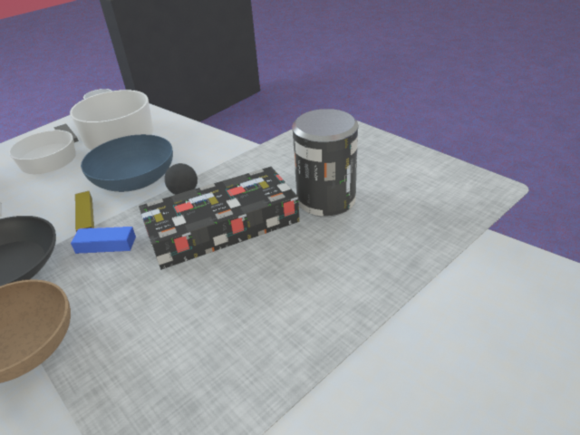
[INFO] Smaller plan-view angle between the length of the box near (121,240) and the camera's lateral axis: 0°
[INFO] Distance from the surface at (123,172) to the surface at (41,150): 169 mm
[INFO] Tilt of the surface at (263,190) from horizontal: 0°
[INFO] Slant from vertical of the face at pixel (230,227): 0°
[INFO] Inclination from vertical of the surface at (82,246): 2°
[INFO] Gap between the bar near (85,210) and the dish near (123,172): 11 mm
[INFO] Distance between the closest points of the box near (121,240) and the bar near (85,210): 5 mm
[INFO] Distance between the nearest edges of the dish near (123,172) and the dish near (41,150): 49 mm
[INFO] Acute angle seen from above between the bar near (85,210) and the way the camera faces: 18°
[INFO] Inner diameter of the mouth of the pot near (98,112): 116 mm
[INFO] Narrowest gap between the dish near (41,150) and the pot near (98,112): 11 mm
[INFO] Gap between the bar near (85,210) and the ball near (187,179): 96 mm
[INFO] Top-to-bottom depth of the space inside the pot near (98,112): 45 mm
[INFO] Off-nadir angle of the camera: 52°
